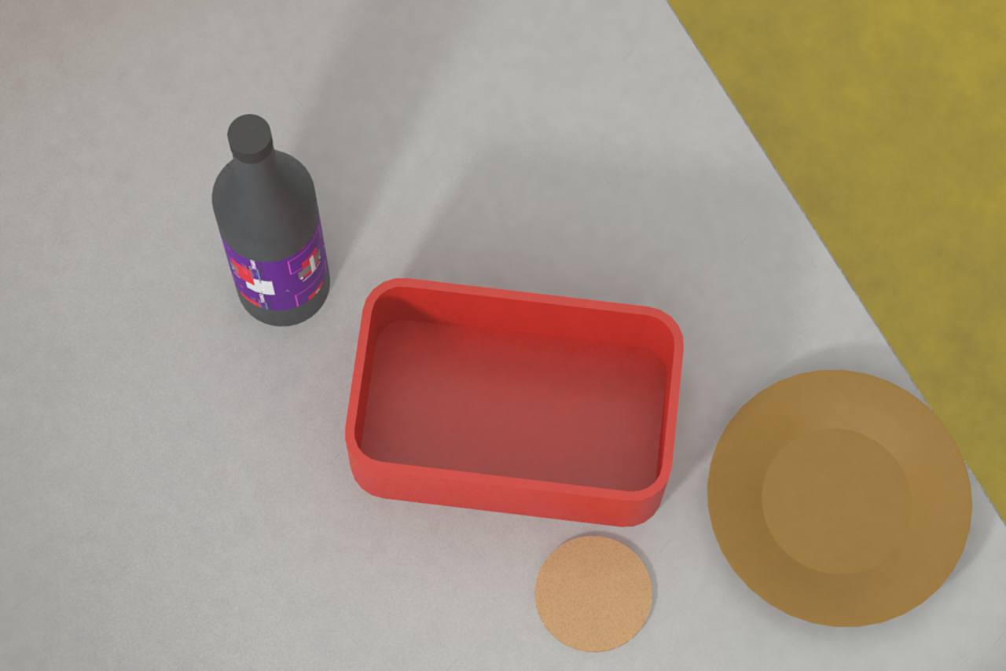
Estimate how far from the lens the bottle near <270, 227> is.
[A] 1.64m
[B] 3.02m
A
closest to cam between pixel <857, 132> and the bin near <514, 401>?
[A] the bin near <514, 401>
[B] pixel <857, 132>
A
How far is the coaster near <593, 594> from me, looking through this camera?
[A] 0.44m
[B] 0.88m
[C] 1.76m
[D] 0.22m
C
